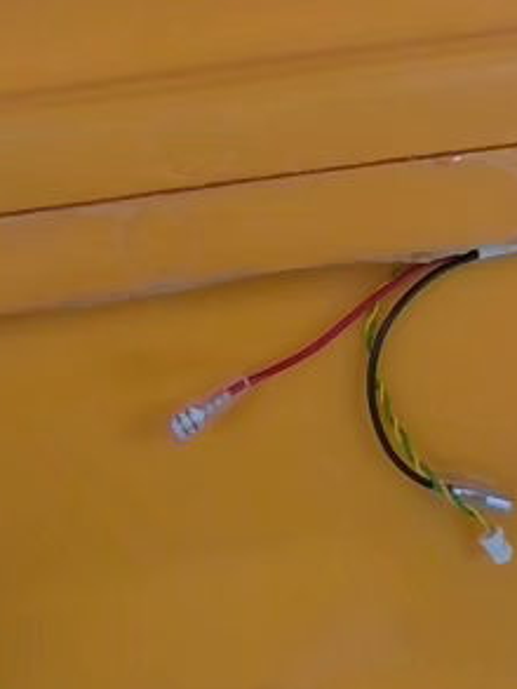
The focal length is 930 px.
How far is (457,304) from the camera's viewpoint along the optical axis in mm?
226

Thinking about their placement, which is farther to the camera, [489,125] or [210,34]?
[210,34]

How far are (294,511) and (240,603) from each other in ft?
0.096

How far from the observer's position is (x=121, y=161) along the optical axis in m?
0.150

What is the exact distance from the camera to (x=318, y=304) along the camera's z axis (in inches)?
8.79

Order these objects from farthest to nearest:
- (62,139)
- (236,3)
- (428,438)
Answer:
(428,438) > (236,3) > (62,139)

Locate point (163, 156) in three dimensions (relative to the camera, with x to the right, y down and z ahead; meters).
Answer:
(-0.015, -0.030, 0.151)

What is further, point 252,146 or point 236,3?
point 236,3

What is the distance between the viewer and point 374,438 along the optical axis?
0.232 metres

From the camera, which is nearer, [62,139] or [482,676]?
[62,139]

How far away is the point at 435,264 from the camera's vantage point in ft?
0.728

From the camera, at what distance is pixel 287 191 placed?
0.153 metres

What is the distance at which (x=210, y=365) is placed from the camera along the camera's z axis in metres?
0.225

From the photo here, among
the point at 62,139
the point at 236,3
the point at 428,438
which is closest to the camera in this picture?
the point at 62,139

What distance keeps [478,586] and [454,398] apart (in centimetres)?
5.4

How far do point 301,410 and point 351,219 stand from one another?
3.28 inches

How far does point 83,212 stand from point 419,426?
0.114 m

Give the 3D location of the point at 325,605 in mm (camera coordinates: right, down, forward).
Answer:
(18, 69, 243)

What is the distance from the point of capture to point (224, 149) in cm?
15.1

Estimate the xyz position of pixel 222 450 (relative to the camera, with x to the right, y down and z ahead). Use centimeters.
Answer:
(-0.9, 2.6, 23.0)

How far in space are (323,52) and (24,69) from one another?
65mm

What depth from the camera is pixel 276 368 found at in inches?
8.87

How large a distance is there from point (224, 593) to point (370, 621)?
1.59 inches
